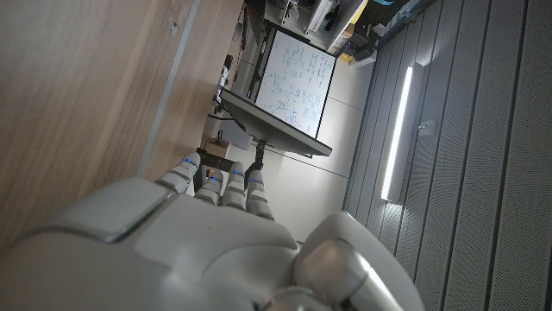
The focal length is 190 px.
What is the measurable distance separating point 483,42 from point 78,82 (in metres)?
2.18

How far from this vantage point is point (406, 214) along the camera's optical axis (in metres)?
1.57

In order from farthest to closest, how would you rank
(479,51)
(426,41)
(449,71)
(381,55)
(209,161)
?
(381,55) > (426,41) > (449,71) > (479,51) > (209,161)

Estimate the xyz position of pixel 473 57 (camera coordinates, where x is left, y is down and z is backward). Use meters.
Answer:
(-1.481, -0.696, -1.405)

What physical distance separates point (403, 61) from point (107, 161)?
106.14 inches

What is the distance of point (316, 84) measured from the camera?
7.241 ft

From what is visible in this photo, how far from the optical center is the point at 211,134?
3.333 feet

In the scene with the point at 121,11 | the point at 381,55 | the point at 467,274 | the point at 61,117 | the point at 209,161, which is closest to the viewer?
the point at 61,117

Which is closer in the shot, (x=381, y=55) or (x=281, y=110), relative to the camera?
(x=281, y=110)

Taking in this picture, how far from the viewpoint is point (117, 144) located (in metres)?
0.18

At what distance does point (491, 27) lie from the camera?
134.9cm

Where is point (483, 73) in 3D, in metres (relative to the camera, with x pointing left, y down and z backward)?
(-1.450, -0.547, -1.313)

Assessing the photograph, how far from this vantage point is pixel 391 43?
94.08 inches

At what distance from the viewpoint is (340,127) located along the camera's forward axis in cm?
247.4

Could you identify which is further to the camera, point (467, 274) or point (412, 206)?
point (412, 206)

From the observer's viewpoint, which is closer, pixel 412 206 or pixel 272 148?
pixel 412 206

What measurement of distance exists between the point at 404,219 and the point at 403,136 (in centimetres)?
66.9

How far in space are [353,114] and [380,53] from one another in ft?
2.79

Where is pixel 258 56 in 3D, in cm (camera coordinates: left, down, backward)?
(15.5, -105.9, -211.7)

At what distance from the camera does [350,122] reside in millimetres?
2505

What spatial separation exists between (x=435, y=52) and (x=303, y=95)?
4.033 feet

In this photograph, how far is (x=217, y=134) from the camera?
1.15 metres

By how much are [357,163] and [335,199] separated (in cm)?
50.3
